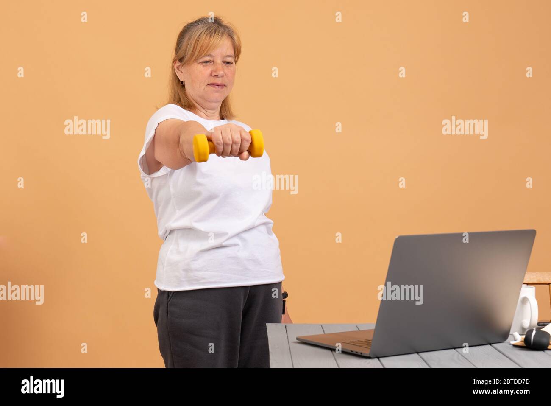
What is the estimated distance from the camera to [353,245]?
2.90m

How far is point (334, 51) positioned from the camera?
288 cm

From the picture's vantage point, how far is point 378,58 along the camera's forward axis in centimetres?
289

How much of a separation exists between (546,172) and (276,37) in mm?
1464

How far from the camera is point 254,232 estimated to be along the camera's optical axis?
4.70ft

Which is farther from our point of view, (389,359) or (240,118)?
(240,118)

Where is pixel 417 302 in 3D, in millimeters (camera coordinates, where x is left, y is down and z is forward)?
(-247, 173, 1049)

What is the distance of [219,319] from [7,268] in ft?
5.91

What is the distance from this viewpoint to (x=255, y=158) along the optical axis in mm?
1490

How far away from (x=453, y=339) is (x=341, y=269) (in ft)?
5.77

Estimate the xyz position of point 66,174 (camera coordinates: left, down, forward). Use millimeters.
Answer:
(965, -133, 2779)

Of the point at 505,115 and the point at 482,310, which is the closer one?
the point at 482,310

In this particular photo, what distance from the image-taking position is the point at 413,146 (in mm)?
2908

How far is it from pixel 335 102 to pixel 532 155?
1.00 meters

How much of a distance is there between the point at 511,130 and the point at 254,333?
2027 millimetres

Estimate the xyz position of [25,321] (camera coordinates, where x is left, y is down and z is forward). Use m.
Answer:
(1.15, 0.54, 2.78)

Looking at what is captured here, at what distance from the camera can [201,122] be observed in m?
1.48

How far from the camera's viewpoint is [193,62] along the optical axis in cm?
147

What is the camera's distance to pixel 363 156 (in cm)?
289

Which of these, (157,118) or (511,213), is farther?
(511,213)

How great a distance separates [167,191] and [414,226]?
5.82ft

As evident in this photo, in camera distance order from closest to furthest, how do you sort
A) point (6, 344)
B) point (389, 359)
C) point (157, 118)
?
point (389, 359)
point (157, 118)
point (6, 344)

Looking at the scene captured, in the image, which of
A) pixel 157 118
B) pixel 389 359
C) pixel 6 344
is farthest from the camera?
pixel 6 344
